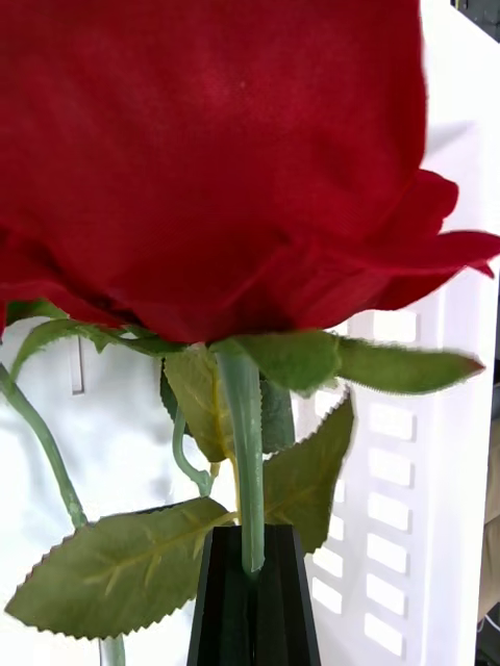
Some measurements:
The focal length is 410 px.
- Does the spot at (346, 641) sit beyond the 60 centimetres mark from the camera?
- no
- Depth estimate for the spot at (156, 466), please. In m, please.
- Around 0.207 metres.
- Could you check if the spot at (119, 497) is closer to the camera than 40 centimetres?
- yes
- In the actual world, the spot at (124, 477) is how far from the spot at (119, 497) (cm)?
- About 1.0 centimetres, straight-line.
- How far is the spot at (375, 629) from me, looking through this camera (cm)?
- I'd estimate 23.9 centimetres.
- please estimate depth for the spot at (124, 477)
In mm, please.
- 197 millimetres, roughly.
